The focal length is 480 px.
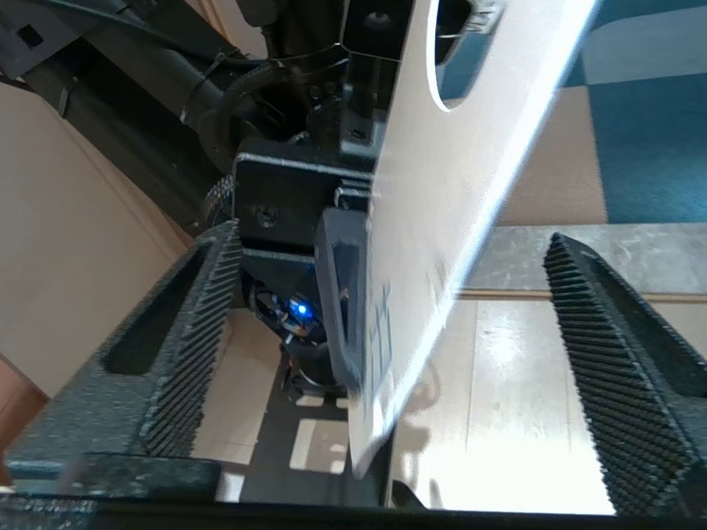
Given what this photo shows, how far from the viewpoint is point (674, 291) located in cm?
105.2

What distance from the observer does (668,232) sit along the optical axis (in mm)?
1158

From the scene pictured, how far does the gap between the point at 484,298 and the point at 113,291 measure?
84.0cm

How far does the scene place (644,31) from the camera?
67.50 inches

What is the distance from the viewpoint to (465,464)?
955 millimetres

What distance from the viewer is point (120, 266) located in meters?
0.937

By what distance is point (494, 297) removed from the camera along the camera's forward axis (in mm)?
1182

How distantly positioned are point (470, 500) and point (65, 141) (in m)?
0.979

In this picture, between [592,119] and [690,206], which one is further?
[592,119]

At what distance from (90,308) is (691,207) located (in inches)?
55.27

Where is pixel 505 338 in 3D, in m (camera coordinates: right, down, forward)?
(0.349, 0.171, 1.101)

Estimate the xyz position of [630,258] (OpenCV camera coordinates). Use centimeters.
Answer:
(66.2, -1.7, 114.4)

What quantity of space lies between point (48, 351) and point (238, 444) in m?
0.483

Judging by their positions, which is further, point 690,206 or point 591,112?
point 591,112

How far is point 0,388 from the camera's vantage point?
830 millimetres

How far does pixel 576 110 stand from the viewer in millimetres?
1552

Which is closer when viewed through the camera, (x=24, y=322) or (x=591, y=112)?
(x=24, y=322)

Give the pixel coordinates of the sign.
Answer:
(451,168)
